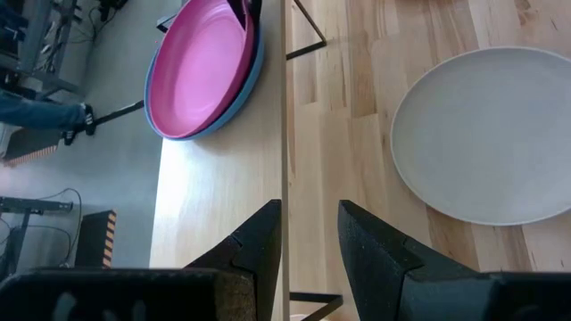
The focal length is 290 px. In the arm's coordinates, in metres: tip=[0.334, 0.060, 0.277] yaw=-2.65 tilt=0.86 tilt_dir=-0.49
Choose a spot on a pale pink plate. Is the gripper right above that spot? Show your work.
Pale pink plate: pixel (205, 52)
Spot straight below the gripper: (428, 246)
Offset right in the image ≈ -0.203 m
Offset up in the image ≈ 0.239 m
Image right, in the arm's axes = (cos(yaw), sin(yaw)) = (cos(-2.65), sin(-2.65)) = (-0.882, -0.472)
Image up, in the arm's axes = (-sin(yaw), cos(yaw)) = (0.472, -0.882)
Move = offset right × image right + offset up × image up = -0.203 × (-0.882, -0.472) + 0.239 × (0.472, -0.882) = (0.292, -0.115) m
Target = tip + move = (0.334, 0.060) + (0.292, -0.115) = (0.626, -0.055) m
Length of the move = √(0.292² + (-0.115)²) = 0.314 m
Lined up (within 0.02 m)? 0.314 ≥ 0.02, so no
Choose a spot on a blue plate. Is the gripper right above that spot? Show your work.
Blue plate: pixel (228, 114)
Spot straight below the gripper: (428, 246)
Offset right in the image ≈ -0.152 m
Offset up in the image ≈ 0.132 m
Image right, in the arm's axes = (cos(yaw), sin(yaw)) = (cos(-2.65), sin(-2.65)) = (-0.882, -0.472)
Image up, in the arm's axes = (-sin(yaw), cos(yaw)) = (0.472, -0.882)
Move = offset right × image right + offset up × image up = -0.152 × (-0.882, -0.472) + 0.132 × (0.472, -0.882) = (0.196, -0.045) m
Target = tip + move = (0.334, 0.060) + (0.196, -0.045) = (0.530, 0.015) m
Length of the move = √(0.196² + (-0.045)²) = 0.201 m
Lined up (within 0.02 m)? 0.201 ≥ 0.02, so no
